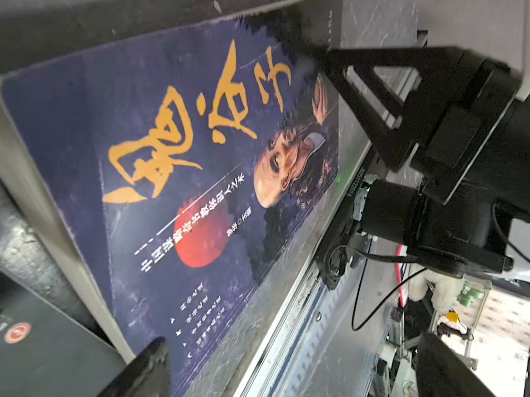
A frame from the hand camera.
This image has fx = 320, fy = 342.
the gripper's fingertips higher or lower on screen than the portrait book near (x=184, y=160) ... Lower.
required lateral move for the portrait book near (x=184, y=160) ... Left.
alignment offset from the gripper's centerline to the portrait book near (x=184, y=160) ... Left 46 mm, then up 33 mm.
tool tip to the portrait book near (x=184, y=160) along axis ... 61 mm.
